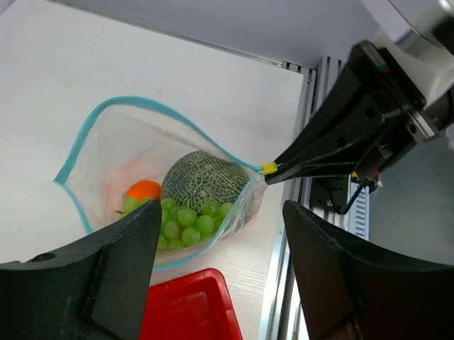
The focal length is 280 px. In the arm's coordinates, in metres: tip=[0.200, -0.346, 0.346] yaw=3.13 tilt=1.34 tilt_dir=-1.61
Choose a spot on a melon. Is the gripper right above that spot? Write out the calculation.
Melon: pixel (201, 177)
Spot straight below the gripper: (201, 271)
Offset right in the picture ~ -0.011 m
Offset up in the picture ~ 0.089 m
Picture right, in the arm's axes = (cos(yaw), sin(yaw)) = (cos(3.13), sin(3.13)) = (-1.000, 0.012)
Picture up, in the arm's axes = (-sin(yaw), cos(yaw)) = (-0.012, -1.000)
Move = offset right * picture right + offset up * picture up = -0.011 * (-1.000, 0.012) + 0.089 * (-0.012, -1.000) = (0.010, -0.089) m
New position = tip + move = (0.200, -0.346) + (0.010, -0.089) = (0.210, -0.435) m
Distance to move = sqrt(0.010**2 + (-0.089)**2) = 0.090 m
Lined up (within 0.02 m)? 0.090 >= 0.02, so no
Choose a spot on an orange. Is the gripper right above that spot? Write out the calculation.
Orange: pixel (145, 188)
Spot straight below the gripper: (201, 271)
Offset right in the picture ~ -0.091 m
Offset up in the picture ~ 0.117 m
Picture right, in the arm's axes = (cos(yaw), sin(yaw)) = (cos(3.13), sin(3.13)) = (-1.000, 0.012)
Picture up, in the arm's axes = (-sin(yaw), cos(yaw)) = (-0.012, -1.000)
Move = offset right * picture right + offset up * picture up = -0.091 * (-1.000, 0.012) + 0.117 * (-0.012, -1.000) = (0.090, -0.118) m
New position = tip + move = (0.200, -0.346) + (0.090, -0.118) = (0.290, -0.464) m
Distance to move = sqrt(0.090**2 + (-0.118)**2) = 0.148 m
Lined up (within 0.02 m)? 0.148 >= 0.02, so no
